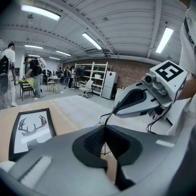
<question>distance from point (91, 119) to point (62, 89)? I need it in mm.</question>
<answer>3825 millimetres</answer>
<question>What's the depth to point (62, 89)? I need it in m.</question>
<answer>3.311 metres</answer>
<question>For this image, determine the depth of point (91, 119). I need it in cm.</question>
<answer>25.1 centimetres</answer>
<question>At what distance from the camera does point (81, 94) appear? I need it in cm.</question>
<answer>293.6 centimetres</answer>
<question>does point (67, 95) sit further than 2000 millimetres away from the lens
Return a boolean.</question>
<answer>true</answer>
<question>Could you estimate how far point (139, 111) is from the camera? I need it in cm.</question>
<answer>10.2 centimetres</answer>
